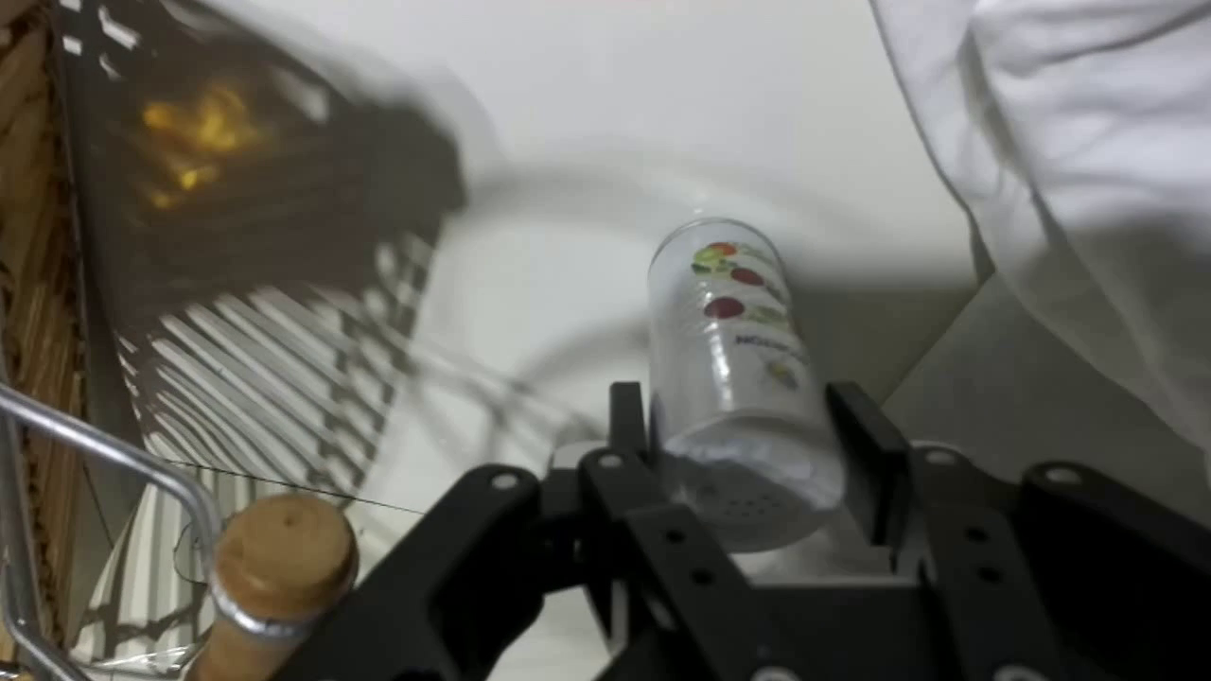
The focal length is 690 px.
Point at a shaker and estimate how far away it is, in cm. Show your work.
Location: (728, 321)
Opposite edges: (650, 407), (810, 365)
Size in pixels = √((810 − 650)² + (407 − 365)²) = 165 px
Actual size ≈ 3.7 cm
Depth = focal length × actual size ÷ size in pixels = 690 × 3.7 ÷ 165 = 15.5 cm
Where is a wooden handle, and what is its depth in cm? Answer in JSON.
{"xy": [283, 558], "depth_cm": 10.7}
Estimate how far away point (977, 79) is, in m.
0.154
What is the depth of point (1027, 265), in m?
0.177
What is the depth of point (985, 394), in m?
0.227
